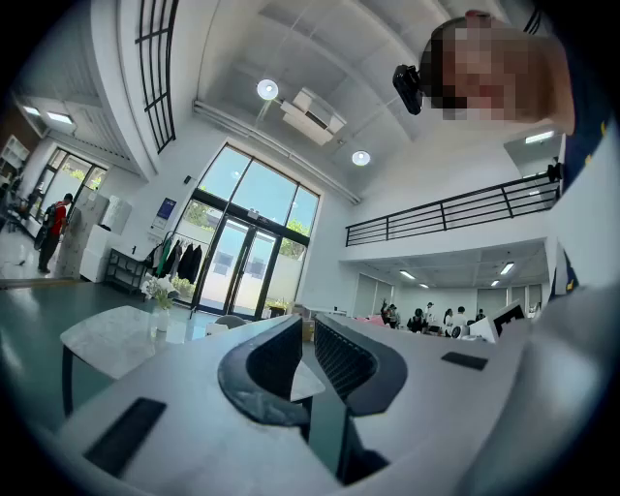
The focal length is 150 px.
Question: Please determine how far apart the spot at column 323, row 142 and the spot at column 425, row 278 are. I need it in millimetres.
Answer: 6104 millimetres.

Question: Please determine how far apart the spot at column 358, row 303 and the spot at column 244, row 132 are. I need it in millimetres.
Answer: 6667 millimetres.

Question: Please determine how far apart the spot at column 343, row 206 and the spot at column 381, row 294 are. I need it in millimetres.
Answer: 4226 millimetres.

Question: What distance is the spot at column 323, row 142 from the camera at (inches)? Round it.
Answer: 149 inches.

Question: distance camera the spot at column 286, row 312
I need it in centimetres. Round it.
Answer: 349 centimetres.

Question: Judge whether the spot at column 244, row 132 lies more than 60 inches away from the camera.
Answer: Yes.

